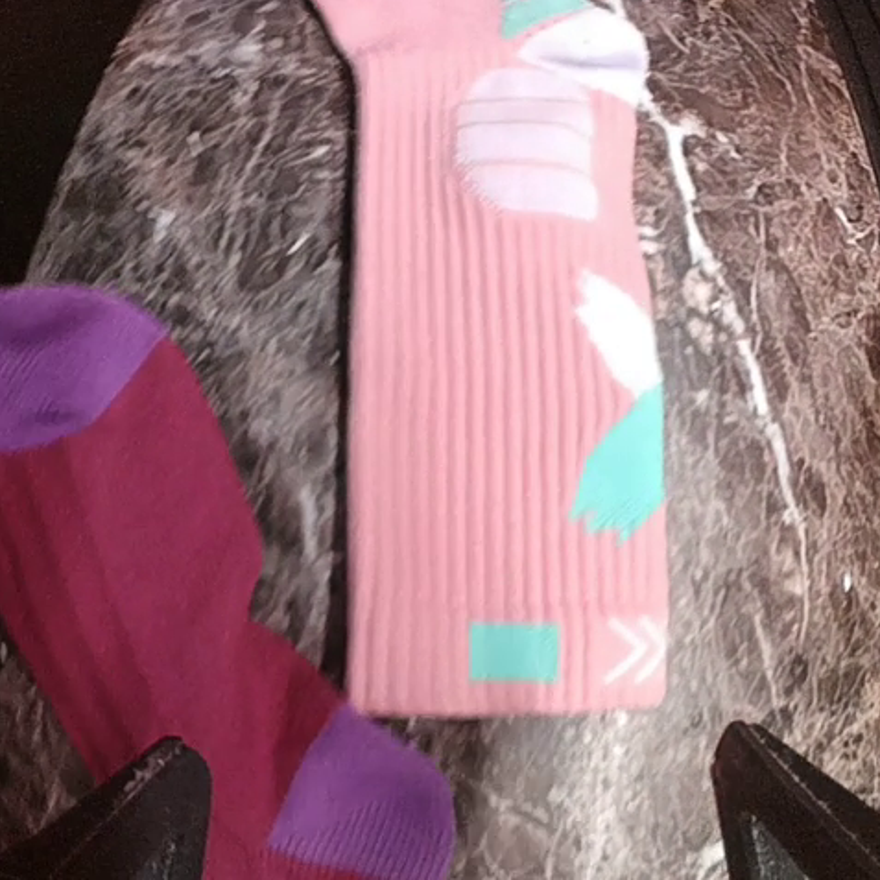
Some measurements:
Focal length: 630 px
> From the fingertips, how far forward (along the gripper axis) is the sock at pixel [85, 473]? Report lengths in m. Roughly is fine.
0.06
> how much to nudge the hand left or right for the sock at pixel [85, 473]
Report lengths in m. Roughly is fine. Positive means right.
-0.09
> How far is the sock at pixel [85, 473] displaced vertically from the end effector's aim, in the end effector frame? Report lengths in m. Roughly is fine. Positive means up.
0.02
